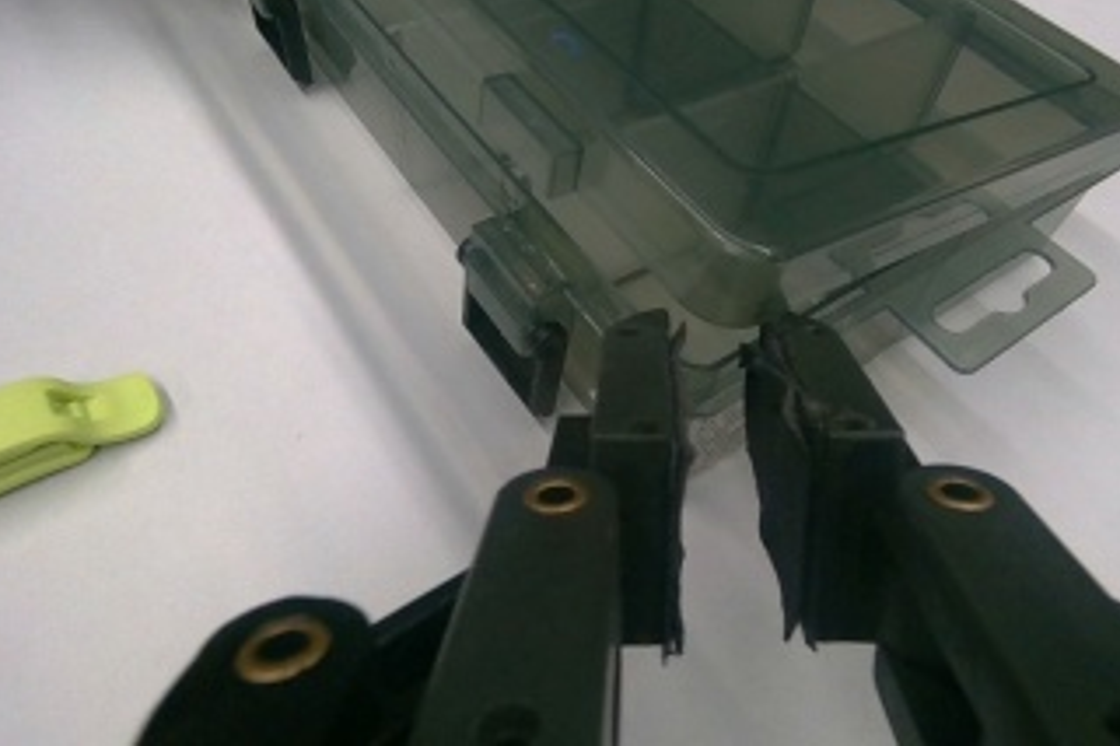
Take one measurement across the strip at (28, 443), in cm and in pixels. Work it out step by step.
Physical span: about 1.6 cm
Edges: (4, 386), (44, 479)
Span in pixels = sqrt((44 - 4)^2 + (479 - 386)^2) = 101 px
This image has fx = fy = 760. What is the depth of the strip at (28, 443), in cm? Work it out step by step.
Depth = focal length * physical span / span in pixels = 760 * 1.6 / 101 = 12.0 cm
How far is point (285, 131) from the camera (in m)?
0.19
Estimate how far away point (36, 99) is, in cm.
18.3
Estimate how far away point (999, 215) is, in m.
0.13
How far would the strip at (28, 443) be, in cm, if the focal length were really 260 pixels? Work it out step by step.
Depth = focal length * physical span / span in pixels = 260 * 1.6 / 101 = 4.1 cm
